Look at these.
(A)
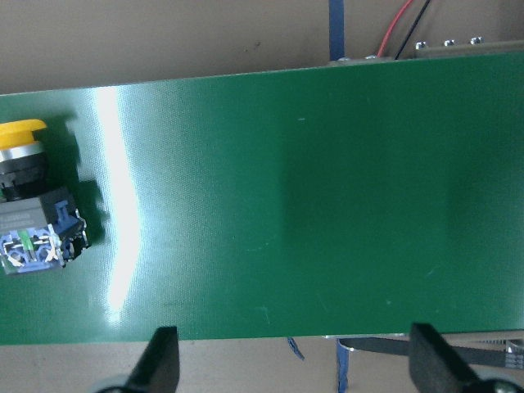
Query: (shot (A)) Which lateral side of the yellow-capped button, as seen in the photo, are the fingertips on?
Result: Right
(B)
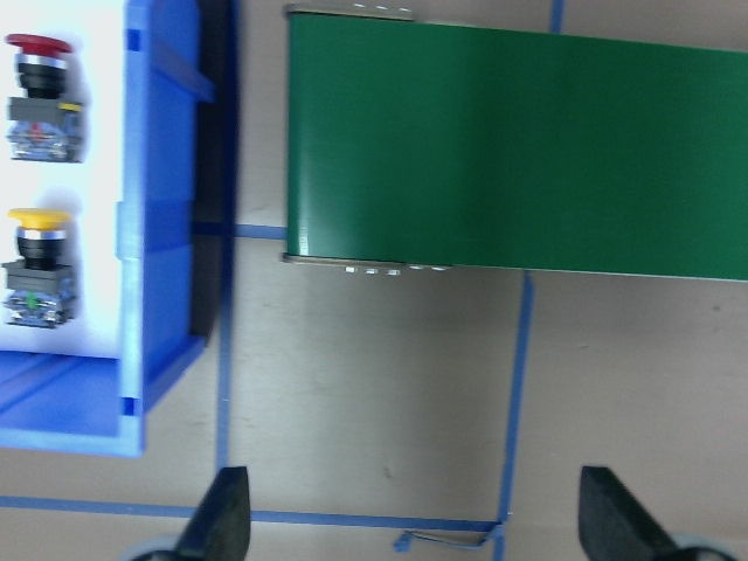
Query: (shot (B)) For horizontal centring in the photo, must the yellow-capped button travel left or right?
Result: Right
